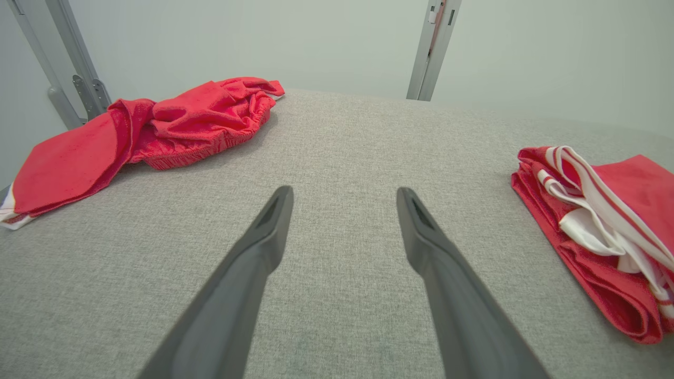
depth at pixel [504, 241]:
21.7 centimeters.
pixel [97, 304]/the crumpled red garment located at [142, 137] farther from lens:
The crumpled red garment located at [142, 137].
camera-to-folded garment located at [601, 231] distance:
19.7 centimeters.
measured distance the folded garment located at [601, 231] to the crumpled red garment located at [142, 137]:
41.7 centimeters.
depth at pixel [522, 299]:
18.4 centimeters.
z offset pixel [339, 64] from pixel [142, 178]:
48.3 centimeters.
